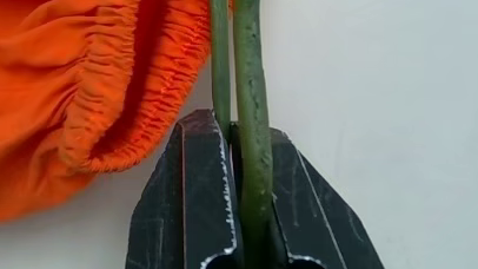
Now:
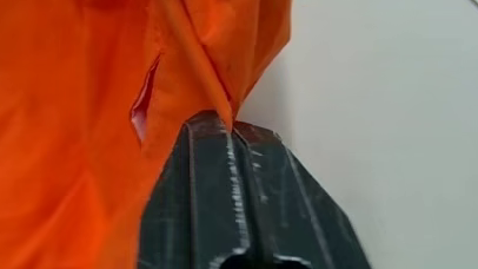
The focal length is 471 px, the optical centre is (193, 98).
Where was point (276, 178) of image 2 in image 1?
on the gripper
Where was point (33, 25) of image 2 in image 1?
hidden
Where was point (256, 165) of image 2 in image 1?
on the gripper
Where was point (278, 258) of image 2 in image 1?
on the gripper
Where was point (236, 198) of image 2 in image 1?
on the gripper
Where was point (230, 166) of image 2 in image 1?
on the gripper
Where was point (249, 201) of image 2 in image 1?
on the gripper
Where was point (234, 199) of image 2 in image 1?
on the gripper
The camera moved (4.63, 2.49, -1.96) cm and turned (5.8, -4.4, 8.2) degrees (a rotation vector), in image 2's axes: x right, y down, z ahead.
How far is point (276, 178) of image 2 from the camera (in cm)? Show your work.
In image 1: it moves with the camera, so can't triangulate
Depth ≈ 6.9 cm
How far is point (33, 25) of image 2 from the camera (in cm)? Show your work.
In image 1: hidden, so can't triangulate
Depth ≈ 20.7 cm
